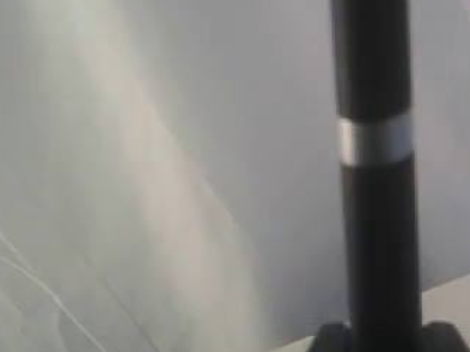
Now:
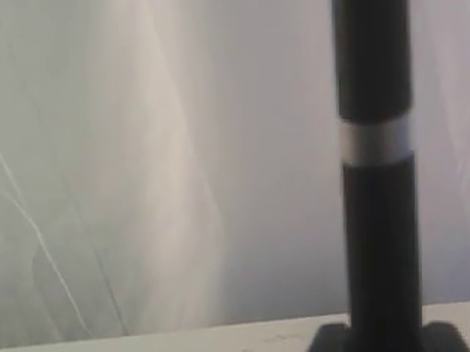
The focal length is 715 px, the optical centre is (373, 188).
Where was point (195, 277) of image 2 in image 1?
[233, 299]
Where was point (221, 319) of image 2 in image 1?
[276, 341]
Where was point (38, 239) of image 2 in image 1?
[56, 302]
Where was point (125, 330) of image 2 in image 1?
out of view
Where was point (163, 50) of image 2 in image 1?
[107, 33]
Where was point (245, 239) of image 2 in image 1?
[273, 238]
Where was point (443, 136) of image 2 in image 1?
[469, 37]
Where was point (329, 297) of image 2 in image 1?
hidden
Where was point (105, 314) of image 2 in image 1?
out of view
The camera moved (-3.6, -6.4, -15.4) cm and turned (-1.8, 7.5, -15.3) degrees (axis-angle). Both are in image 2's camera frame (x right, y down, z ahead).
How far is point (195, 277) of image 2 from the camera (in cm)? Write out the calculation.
In image 1: (233, 299)
Lens distortion: small
Without the rotation = (233, 299) rotated by (1.8, -7.5, 15.3) degrees = (112, 225)
Parallax in x = 112 - 195 = -83 px
Pixels from centre = 112 - 373 = -261 px
Depth = (focal length · move right - pixels from centre · move ahead) / parallax = (715 · (-3.6) - (-261) · (-15.4)) / (-83) = (-2574 - 4019.4) / (-83) = -6593.4 / (-83) = 79.4 cm
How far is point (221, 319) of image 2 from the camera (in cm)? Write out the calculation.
In image 1: (276, 341)
Lens distortion: small
Without the rotation = (276, 341) rotated by (1.8, -7.5, 15.3) degrees = (145, 278)
Parallax in x = 145 - 221 = -76 px
Pixels from centre = 145 - 373 = -228 px
Depth = (focal length · move right - pixels from centre · move ahead) / parallax = (715 · (-3.6) - (-228) · (-15.4)) / (-76) = (-2574 - 3511.2) / (-76) = -6085.2 / (-76) = 80.1 cm
